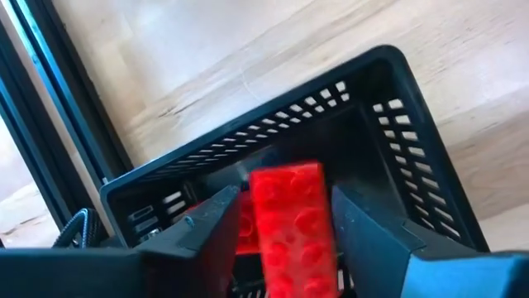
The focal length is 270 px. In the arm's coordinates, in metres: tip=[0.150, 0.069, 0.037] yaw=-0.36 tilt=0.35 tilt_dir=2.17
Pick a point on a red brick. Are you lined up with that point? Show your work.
Red brick: pixel (288, 219)
Where the gripper would land: (292, 195)
Offset right in the picture ≈ -0.001 m
Offset up in the picture ≈ -0.011 m
Picture right, in the arm's axes = (cos(yaw), sin(yaw)) = (cos(-0.36), sin(-0.36)) = (0.936, -0.352)
Picture up, in the arm's axes = (-sin(yaw), cos(yaw)) = (0.352, 0.936)
Move = offset right * picture right + offset up * picture up = -0.001 * (0.936, -0.352) + (-0.011) * (0.352, 0.936) = (-0.005, -0.010) m
Target = tip + move = (0.150, 0.069) + (-0.005, -0.010) = (0.145, 0.059) m
Length of the move = sqrt((-0.005)^2 + (-0.010)^2) = 0.011 m
Lined up (within 0.02 m)? 0.011 < 0.02, so yes
